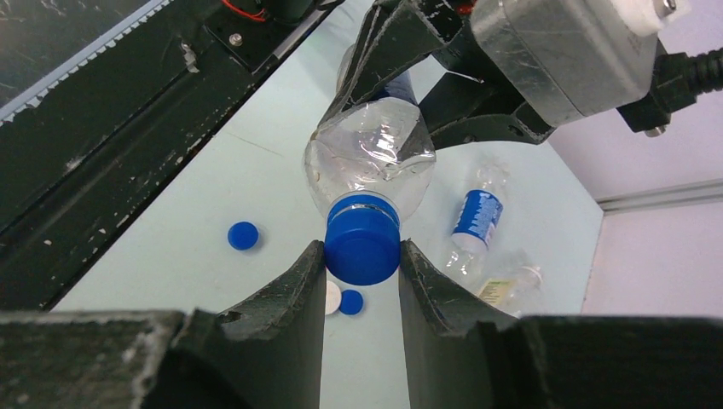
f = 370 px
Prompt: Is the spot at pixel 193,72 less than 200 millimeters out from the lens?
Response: no

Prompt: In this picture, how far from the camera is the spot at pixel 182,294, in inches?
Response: Estimated at 14 inches.

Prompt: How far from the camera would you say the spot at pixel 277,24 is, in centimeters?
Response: Approximately 45 centimeters.

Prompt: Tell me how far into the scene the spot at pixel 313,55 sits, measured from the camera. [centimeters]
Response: About 48 centimeters.

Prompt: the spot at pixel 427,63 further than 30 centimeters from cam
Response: yes

